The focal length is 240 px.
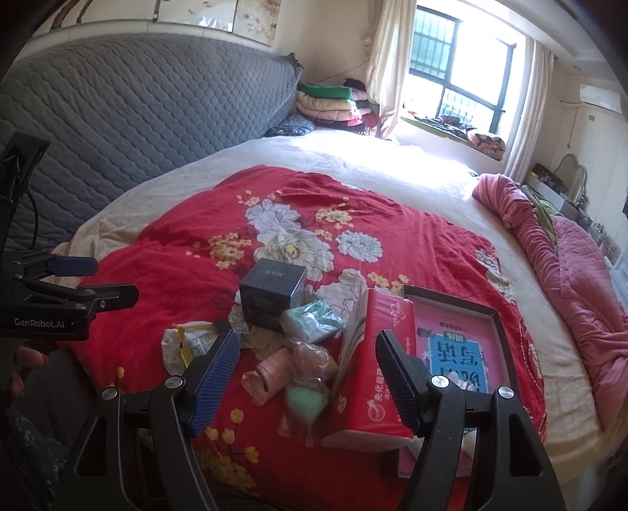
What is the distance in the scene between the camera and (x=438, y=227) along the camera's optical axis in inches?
24.76

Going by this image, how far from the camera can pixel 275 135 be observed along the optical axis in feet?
4.225

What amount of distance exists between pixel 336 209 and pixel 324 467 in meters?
0.570

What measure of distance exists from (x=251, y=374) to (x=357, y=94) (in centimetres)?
249.5

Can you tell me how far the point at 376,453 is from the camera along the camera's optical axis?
0.213 meters

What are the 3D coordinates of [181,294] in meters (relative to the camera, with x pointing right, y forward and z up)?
(-0.205, 0.349, -0.040)

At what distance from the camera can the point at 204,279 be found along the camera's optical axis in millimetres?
380

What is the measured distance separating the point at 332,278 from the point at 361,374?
0.230 meters

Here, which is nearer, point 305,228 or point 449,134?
point 305,228

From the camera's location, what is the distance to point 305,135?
1350 millimetres

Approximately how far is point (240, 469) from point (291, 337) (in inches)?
7.13

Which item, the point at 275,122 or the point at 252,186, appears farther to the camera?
the point at 275,122

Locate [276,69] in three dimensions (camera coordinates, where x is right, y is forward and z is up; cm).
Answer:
(-22.1, 121.3, 134.5)

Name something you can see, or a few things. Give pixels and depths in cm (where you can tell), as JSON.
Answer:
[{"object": "open tray", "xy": [490, 314], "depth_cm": 38.0}, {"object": "red tissue pack", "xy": [376, 365]}]

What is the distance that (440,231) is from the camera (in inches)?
24.16

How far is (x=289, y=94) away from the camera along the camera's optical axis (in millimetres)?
1450

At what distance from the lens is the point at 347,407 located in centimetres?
18.9
